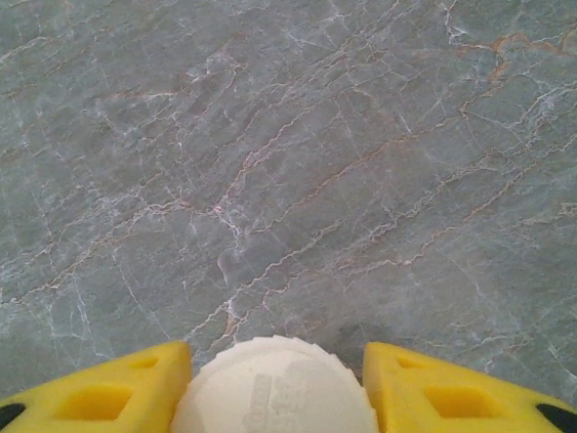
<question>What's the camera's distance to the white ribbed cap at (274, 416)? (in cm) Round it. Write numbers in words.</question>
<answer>seven centimetres</answer>
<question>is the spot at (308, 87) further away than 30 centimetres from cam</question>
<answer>no</answer>
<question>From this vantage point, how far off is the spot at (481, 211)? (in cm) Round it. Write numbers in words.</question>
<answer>seventeen centimetres</answer>
